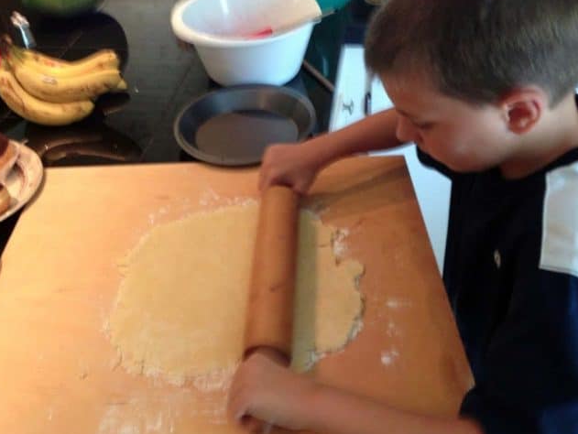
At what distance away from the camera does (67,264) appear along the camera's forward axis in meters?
0.91

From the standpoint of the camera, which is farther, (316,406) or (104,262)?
(104,262)

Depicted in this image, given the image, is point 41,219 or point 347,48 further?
point 347,48

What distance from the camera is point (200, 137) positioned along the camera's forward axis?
1142 millimetres

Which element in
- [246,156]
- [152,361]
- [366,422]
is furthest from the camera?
[246,156]

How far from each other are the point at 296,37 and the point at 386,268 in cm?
52

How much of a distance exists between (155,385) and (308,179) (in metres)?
0.40

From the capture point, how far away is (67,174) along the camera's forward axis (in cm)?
107

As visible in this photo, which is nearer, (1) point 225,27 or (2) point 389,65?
(2) point 389,65

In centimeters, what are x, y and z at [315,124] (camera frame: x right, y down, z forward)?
(5, -17, 111)

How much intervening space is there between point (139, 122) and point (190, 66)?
0.22 m

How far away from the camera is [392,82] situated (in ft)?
2.17

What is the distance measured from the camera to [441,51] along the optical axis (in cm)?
61

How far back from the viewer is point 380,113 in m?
1.01

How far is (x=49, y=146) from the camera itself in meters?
1.16

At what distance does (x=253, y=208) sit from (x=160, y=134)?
0.31m

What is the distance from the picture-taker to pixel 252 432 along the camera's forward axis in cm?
68

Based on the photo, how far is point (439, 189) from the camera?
5.05 ft

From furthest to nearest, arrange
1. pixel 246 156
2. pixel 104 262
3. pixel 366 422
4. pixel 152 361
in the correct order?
1. pixel 246 156
2. pixel 104 262
3. pixel 152 361
4. pixel 366 422

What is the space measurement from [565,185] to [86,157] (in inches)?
32.6

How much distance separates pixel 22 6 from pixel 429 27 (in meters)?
1.38

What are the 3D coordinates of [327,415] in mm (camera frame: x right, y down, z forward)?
(41, 210, 653)

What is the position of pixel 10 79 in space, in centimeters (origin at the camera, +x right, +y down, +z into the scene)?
(-53, -26, 115)
